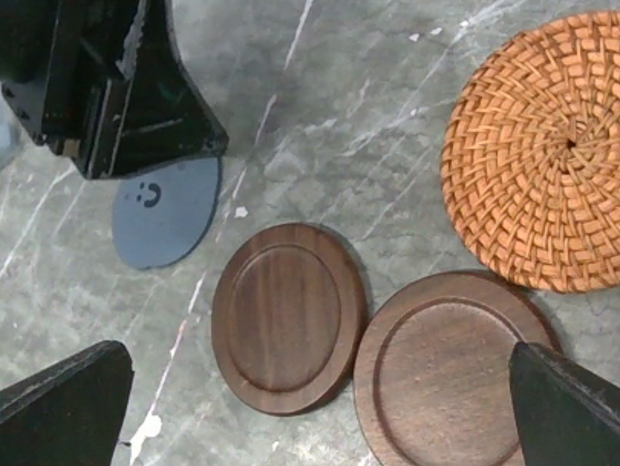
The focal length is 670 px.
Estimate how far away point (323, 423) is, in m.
0.299
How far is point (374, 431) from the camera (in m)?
0.276
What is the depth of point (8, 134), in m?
0.474
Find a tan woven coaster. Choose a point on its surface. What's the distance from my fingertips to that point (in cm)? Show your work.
Where the fingertips would meet: pixel (318, 356), depth ≈ 14.9 cm
Tan woven coaster: pixel (591, 137), depth ≈ 24.4 cm
Forward = object depth − fingertip depth = 24.4 − 14.9 = 9.5 cm
Right of the fingertips ≈ 9.7 cm
Down from the fingertips ≈ -6.9 cm
Distance = √(forward² + right² + down²) = √(9.5² + 9.7² + (-6.9)²) = 15.2 cm
